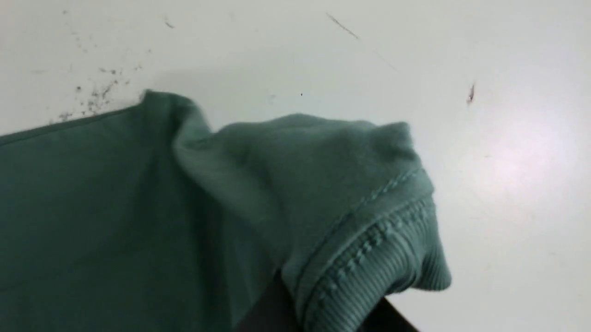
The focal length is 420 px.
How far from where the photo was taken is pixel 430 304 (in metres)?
0.37

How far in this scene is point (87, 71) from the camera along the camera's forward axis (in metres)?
0.38

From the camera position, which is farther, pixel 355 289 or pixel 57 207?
pixel 57 207

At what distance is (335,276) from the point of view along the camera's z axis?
3.60 inches

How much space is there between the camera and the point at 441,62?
0.40 meters

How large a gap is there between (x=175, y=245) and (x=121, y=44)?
0.632 feet

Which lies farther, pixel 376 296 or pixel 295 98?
pixel 295 98

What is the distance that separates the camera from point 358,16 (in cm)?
40.0

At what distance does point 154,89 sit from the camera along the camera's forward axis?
38.2 cm

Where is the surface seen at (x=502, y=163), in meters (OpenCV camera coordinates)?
(0.182, -0.010, 0.387)

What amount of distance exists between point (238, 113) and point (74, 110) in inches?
5.72

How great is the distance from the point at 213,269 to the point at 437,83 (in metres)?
0.26

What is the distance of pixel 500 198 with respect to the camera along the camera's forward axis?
38.2cm

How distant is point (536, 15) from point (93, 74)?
422 millimetres

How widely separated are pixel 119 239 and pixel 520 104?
14.83 inches

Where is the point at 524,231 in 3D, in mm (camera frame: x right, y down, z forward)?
(197, 52, 377)

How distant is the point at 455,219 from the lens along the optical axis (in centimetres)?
37.9

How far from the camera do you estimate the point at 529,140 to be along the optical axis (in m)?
0.39

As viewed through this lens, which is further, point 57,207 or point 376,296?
point 57,207

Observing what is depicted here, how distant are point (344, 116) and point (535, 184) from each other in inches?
7.26

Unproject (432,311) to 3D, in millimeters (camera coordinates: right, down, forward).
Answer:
(112, 121, 367)
